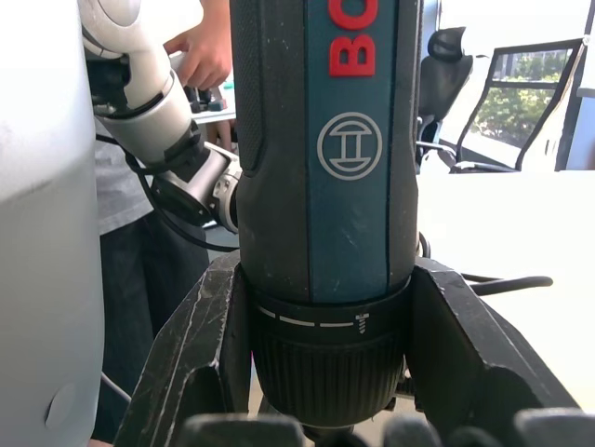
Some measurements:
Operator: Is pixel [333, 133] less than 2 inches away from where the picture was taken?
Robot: no
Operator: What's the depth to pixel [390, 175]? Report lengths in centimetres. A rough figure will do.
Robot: 7 centimetres
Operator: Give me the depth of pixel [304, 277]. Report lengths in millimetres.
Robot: 69 millimetres
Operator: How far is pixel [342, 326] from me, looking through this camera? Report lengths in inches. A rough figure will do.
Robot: 3 inches
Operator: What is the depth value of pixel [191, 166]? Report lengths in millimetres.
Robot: 307 millimetres
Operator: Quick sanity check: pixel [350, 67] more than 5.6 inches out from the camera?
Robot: no
